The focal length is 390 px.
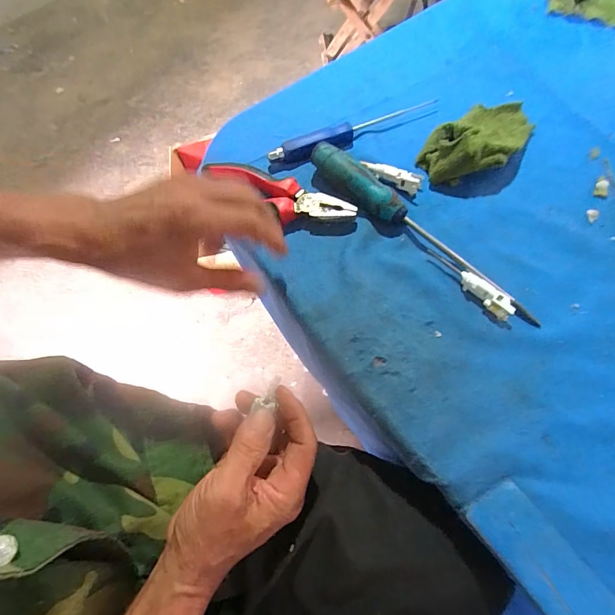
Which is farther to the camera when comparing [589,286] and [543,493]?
[589,286]

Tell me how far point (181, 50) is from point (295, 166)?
151.5 cm

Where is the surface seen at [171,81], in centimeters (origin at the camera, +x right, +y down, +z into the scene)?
(-51.3, -85.2, 149.1)

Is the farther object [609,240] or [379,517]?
[609,240]

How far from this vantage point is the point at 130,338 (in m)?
1.101

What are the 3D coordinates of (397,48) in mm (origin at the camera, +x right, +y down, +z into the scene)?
(109, -317, 483)

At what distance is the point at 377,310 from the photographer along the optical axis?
340 millimetres

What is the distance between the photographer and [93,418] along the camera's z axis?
0.341 m

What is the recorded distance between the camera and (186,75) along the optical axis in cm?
149.0

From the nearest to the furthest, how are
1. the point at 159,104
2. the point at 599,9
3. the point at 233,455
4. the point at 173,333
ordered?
the point at 233,455 < the point at 599,9 < the point at 173,333 < the point at 159,104

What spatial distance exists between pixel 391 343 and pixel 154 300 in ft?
3.089

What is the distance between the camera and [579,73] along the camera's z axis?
0.442 meters

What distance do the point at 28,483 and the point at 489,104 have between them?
54.1 cm

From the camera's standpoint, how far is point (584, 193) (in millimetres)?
375

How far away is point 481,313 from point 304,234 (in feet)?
0.565

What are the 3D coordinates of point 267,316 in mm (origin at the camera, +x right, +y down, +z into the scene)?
(-105, 24, 1035)

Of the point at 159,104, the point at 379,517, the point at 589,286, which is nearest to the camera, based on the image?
the point at 379,517

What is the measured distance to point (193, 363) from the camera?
3.419ft

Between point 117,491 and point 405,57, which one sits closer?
point 117,491

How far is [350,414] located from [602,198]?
1.019 feet

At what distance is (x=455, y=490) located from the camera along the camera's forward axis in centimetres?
27.9

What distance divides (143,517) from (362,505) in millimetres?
170

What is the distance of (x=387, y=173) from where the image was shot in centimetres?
38.2
